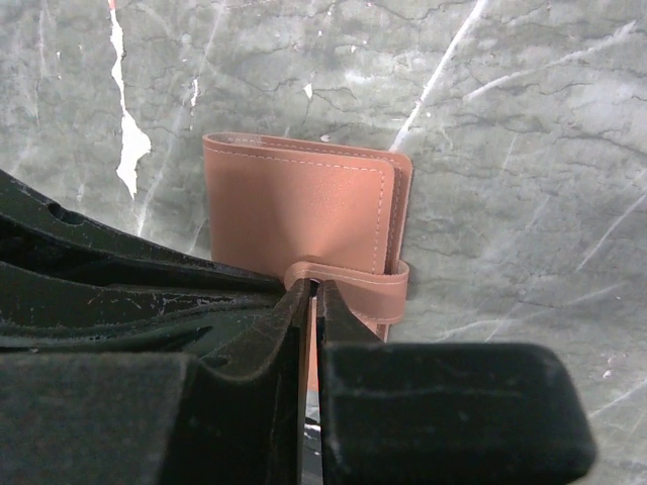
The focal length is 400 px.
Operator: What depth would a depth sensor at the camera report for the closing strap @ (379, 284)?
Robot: 15 cm
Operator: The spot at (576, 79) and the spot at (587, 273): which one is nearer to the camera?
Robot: the spot at (576, 79)
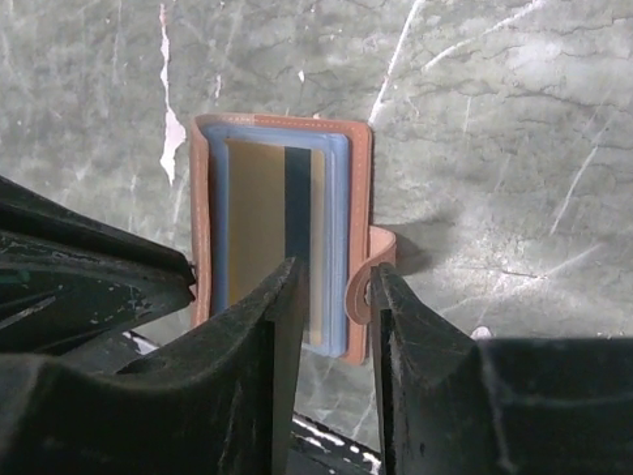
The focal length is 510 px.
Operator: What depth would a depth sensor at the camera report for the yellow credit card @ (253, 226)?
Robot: 23 cm
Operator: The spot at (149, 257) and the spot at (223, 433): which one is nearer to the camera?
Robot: the spot at (223, 433)
